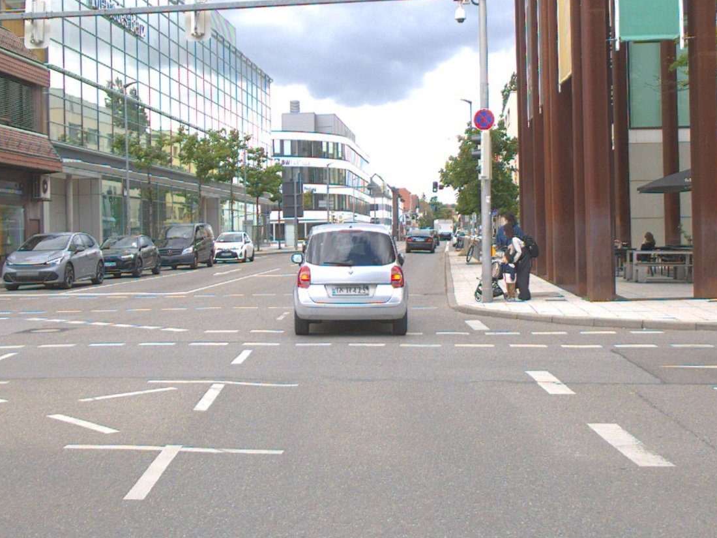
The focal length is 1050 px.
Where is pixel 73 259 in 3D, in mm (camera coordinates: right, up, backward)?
(-7967, 259, -29388)

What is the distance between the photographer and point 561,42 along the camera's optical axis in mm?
25163

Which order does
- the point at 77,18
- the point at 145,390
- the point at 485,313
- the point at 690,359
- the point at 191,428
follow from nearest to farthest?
1. the point at 191,428
2. the point at 145,390
3. the point at 690,359
4. the point at 485,313
5. the point at 77,18

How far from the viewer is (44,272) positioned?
28.7m

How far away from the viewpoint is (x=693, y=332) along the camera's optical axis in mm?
14991

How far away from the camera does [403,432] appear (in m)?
7.93

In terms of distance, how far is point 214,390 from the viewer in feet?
32.6

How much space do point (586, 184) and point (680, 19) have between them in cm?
371

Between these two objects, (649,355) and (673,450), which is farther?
(649,355)

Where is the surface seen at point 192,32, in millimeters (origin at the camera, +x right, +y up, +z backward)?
(-3339, 4518, -20990)

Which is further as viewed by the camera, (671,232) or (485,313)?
(671,232)

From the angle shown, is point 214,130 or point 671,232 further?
point 214,130

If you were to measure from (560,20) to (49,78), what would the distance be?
22786 mm

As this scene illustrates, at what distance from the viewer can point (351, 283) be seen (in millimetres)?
14358

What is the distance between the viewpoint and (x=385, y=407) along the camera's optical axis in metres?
9.03

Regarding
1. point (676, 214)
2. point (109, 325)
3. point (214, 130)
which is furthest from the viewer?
point (214, 130)

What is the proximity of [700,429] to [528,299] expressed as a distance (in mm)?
12059

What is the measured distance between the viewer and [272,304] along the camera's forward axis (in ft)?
70.7

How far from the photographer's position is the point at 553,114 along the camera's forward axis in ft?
83.9

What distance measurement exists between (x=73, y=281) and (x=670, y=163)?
757 inches

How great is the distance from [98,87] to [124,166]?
6099 mm

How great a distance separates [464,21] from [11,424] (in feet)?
46.4

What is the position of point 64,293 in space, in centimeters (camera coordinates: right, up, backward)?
(-749, -60, -2677)
